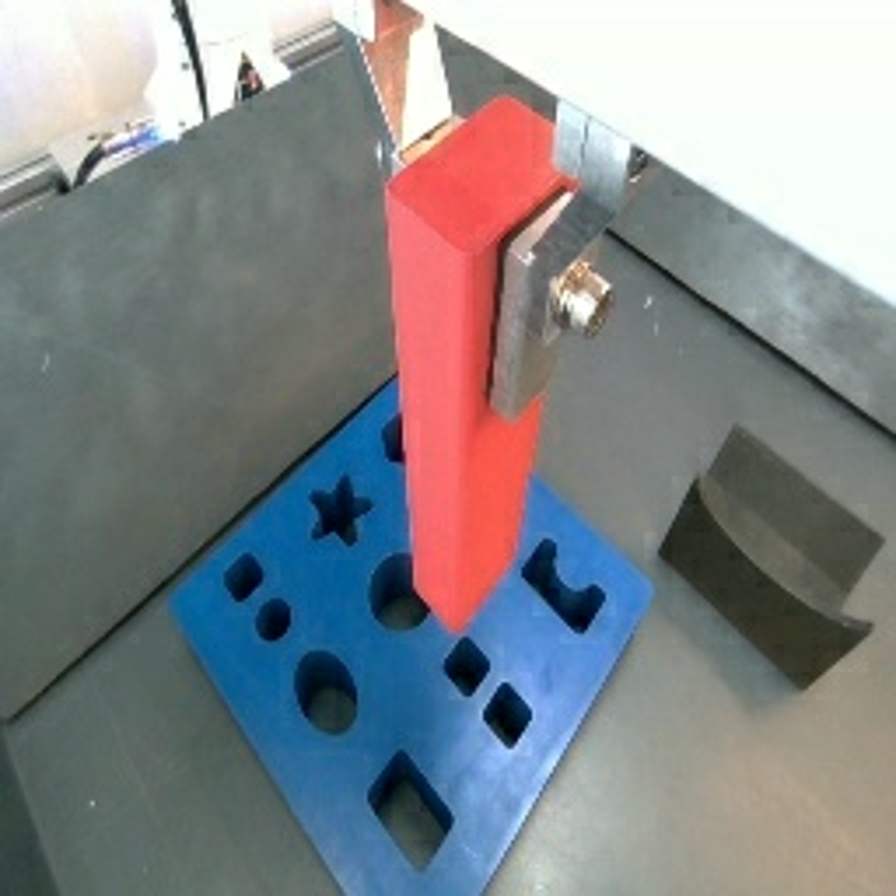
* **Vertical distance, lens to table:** 374 mm
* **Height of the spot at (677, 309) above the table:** 0 mm
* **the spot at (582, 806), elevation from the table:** 0 mm
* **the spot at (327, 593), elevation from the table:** 50 mm
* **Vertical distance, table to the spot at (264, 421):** 34 mm
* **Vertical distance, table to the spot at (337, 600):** 50 mm
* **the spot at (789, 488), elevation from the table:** 29 mm
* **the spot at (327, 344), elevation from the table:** 43 mm
